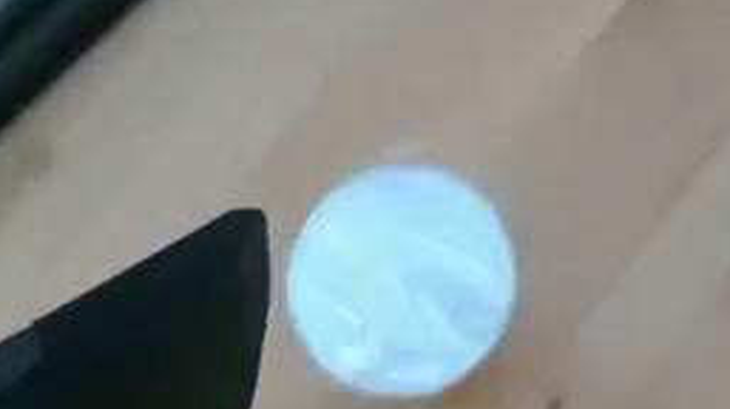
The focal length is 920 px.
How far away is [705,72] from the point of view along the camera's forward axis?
0.251 metres

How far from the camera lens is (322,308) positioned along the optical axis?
0.182 meters

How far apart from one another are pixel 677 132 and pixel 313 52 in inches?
4.20

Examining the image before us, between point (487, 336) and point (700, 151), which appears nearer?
point (487, 336)

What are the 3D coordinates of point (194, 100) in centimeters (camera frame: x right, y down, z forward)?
(-4.9, -3.1, 27.1)

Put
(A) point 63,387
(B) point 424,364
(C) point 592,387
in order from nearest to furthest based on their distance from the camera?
(A) point 63,387 → (B) point 424,364 → (C) point 592,387

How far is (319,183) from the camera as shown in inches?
10.19

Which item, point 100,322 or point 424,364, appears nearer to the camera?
point 100,322

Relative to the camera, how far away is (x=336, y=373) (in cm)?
17.9

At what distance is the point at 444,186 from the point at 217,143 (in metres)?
0.101

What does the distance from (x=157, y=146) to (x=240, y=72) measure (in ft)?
0.103

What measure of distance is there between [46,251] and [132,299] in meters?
0.193

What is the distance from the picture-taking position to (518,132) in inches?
10.01

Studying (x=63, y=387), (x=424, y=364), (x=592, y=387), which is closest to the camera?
(x=63, y=387)

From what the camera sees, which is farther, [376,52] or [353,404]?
[376,52]

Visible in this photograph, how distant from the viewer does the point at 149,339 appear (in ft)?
0.258

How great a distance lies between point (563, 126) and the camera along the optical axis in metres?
0.253

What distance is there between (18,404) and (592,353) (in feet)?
0.622

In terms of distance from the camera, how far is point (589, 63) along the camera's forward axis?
256 mm

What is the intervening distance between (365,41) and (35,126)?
3.90 inches

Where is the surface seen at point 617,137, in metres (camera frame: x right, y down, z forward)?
(0.070, -0.018, 0.250)

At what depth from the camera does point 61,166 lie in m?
0.272

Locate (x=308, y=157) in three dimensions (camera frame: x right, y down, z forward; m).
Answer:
(-0.015, -0.014, 0.262)
